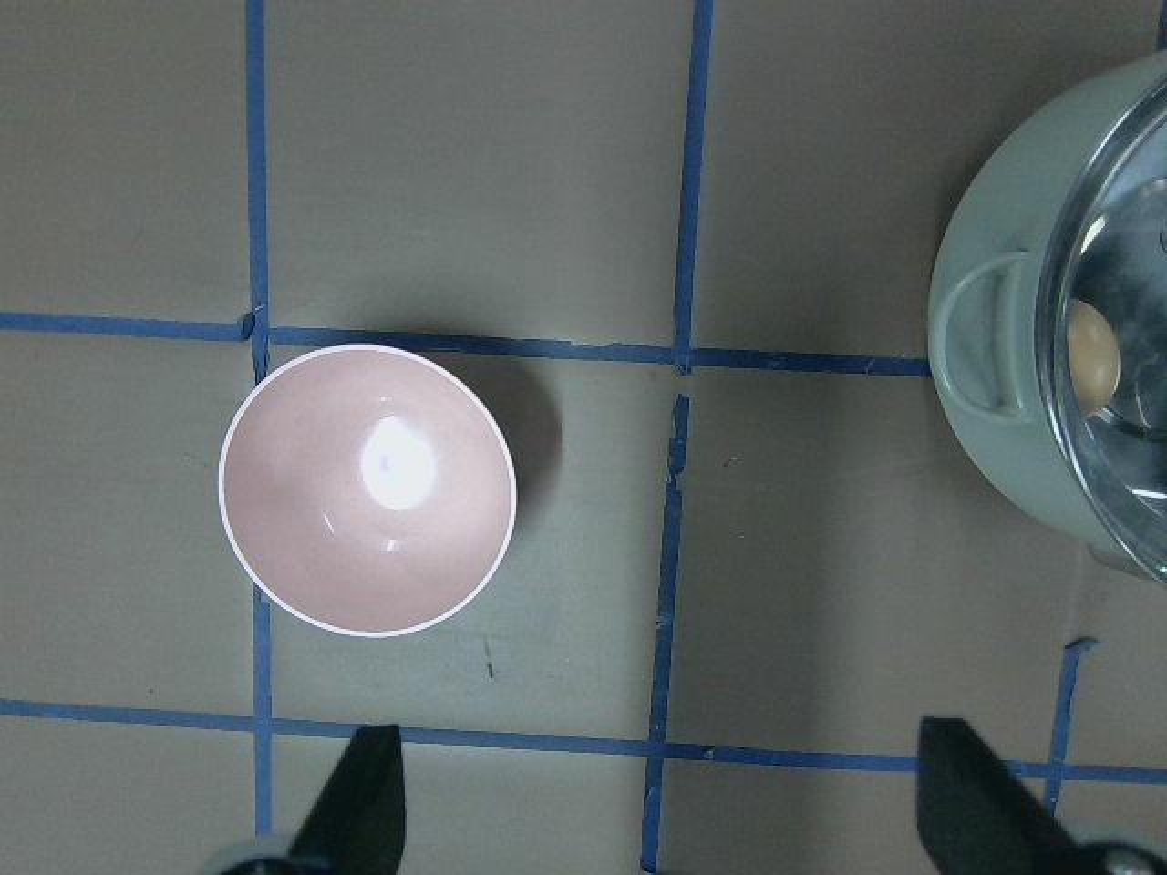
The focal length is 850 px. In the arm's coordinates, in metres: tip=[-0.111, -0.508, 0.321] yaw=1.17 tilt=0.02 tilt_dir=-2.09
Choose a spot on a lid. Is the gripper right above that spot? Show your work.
Lid: pixel (1107, 245)
Where the gripper would land: (628, 477)
Error right in the image ≈ 0.241 m
Error up in the image ≈ 0.122 m
Image right, in the arm's axes = (cos(yaw), sin(yaw)) = (cos(1.17), sin(1.17)) = (0.390, 0.921)
Image up, in the arm's axes = (-sin(yaw), cos(yaw)) = (-0.921, 0.390)
Move = error right × image right + error up × image up = 0.241 × (0.390, 0.921) + 0.122 × (-0.921, 0.390) = (-0.018, 0.270) m
Target = tip + move = (-0.111, -0.508) + (-0.018, 0.270) = (-0.129, -0.238) m
Length of the move = √((-0.018)² + 0.270²) = 0.271 m
Lined up (within 0.02 m)? 0.271 ≥ 0.02, so no
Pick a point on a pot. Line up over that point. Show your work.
Pot: pixel (1054, 237)
Where the gripper would land: (628, 477)
Error right in the image ≈ 0.168 m
Error up in the image ≈ 0.114 m
Image right, in the arm's axes = (cos(yaw), sin(yaw)) = (cos(1.17), sin(1.17)) = (0.390, 0.921)
Image up, in the arm's axes = (-sin(yaw), cos(yaw)) = (-0.921, 0.390)
Move = error right × image right + error up × image up = 0.168 × (0.390, 0.921) + 0.114 × (-0.921, 0.390) = (-0.039, 0.199) m
Target = tip + move = (-0.111, -0.508) + (-0.039, 0.199) = (-0.150, -0.309) m
Length of the move = √((-0.039)² + 0.199²) = 0.203 m
Already lined up (within 0.02 m)? 0.203 ≥ 0.02, so no
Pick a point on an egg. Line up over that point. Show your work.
Egg: pixel (1096, 363)
Where the gripper would land: (628, 477)
Error right in the image ≈ 0.215 m
Error up in the image ≈ 0.063 m
Image right, in the arm's axes = (cos(yaw), sin(yaw)) = (cos(1.17), sin(1.17)) = (0.390, 0.921)
Image up, in the arm's axes = (-sin(yaw), cos(yaw)) = (-0.921, 0.390)
Move = error right × image right + error up × image up = 0.215 × (0.390, 0.921) + 0.063 × (-0.921, 0.390) = (0.026, 0.223) m
Target = tip + move = (-0.111, -0.508) + (0.026, 0.223) = (-0.085, -0.285) m
Length of the move = √(0.026² + 0.223²) = 0.225 m
Already lined up (within 0.02 m)? 0.225 ≥ 0.02, so no
